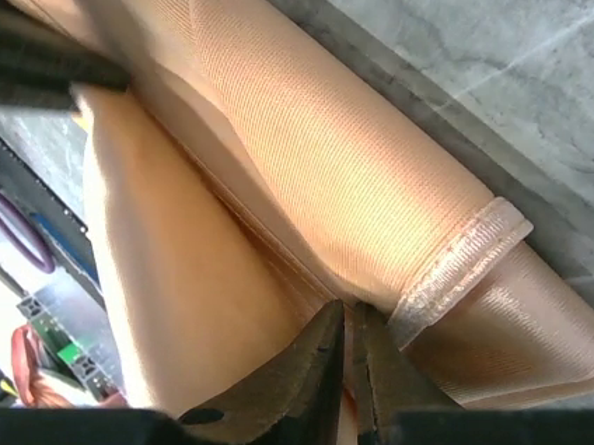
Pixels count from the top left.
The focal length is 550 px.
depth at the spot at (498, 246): 0.089 meters
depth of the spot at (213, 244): 0.144 meters
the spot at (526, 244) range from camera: 0.094 meters
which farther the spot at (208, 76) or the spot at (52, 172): The spot at (52, 172)
